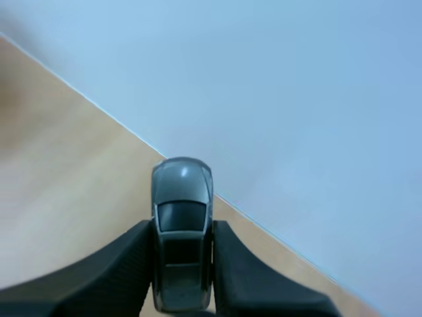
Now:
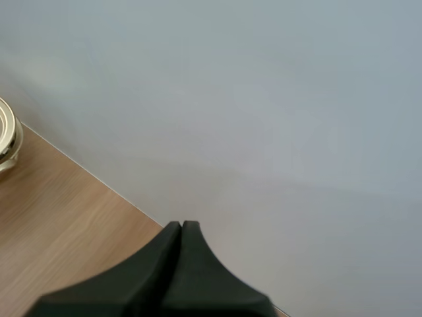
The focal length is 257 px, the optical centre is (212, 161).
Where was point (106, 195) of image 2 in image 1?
[125, 145]
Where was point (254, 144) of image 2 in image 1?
out of view
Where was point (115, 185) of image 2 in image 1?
[138, 130]
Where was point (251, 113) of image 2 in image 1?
out of view
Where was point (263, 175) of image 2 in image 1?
out of view
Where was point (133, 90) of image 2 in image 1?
out of view
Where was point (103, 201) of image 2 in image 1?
[120, 153]
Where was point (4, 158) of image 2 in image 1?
out of view
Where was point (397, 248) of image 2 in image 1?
out of view
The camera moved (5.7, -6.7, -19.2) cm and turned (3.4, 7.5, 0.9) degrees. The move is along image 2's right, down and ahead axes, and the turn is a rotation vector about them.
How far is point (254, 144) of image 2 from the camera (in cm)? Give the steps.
In image 1: out of view, so can't triangulate
Depth ≈ 25.5 cm
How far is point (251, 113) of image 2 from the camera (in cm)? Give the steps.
In image 1: out of view, so can't triangulate
Depth ≈ 23.3 cm
